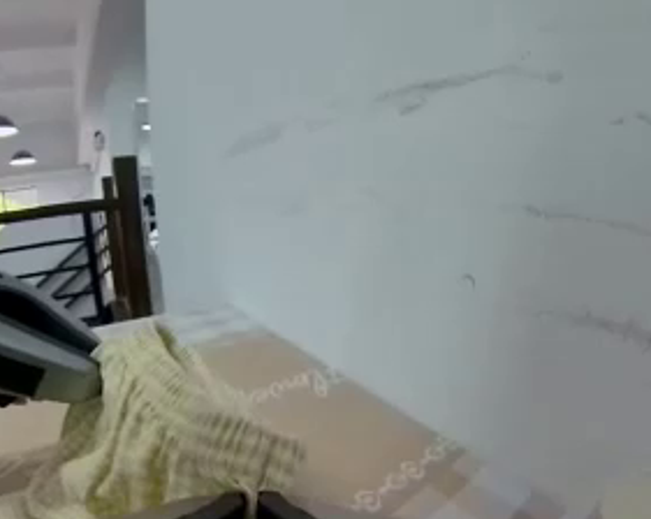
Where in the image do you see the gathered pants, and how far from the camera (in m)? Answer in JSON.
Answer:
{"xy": [156, 422], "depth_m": 0.128}

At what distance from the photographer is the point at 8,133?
4261mm

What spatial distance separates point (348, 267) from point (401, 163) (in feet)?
0.396

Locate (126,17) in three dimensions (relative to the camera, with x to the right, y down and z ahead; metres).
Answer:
(-1.165, -1.612, 1.841)

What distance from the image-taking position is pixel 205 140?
66.1 centimetres

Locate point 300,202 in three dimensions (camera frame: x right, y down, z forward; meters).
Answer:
(-0.030, -0.070, 0.436)

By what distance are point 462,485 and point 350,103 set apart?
35.1cm

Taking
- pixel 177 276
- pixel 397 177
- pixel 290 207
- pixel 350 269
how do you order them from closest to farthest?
pixel 397 177
pixel 350 269
pixel 290 207
pixel 177 276

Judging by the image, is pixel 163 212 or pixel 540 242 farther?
pixel 163 212

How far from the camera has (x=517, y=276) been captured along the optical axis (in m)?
0.241

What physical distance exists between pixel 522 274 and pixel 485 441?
0.134m

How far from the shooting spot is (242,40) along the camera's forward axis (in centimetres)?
50.2

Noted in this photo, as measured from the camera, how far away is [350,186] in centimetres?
36.5

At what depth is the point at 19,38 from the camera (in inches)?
133.44

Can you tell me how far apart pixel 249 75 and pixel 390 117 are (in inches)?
11.39

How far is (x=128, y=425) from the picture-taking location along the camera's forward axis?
5.08 inches

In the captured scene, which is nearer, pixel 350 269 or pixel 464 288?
pixel 464 288

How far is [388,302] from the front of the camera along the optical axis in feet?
1.108
